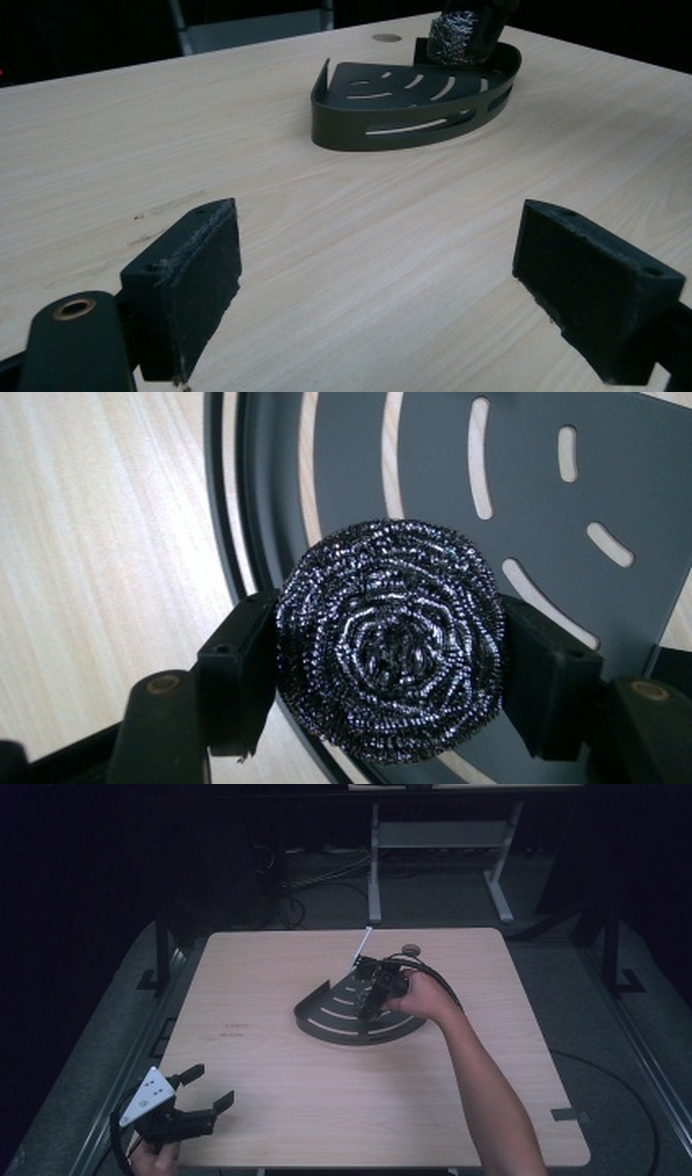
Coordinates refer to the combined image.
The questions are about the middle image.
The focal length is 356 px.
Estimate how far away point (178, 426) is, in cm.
17.9
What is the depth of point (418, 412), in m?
0.167
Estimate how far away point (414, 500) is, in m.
0.168
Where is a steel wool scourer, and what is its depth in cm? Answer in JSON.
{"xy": [391, 652], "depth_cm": 6.6}
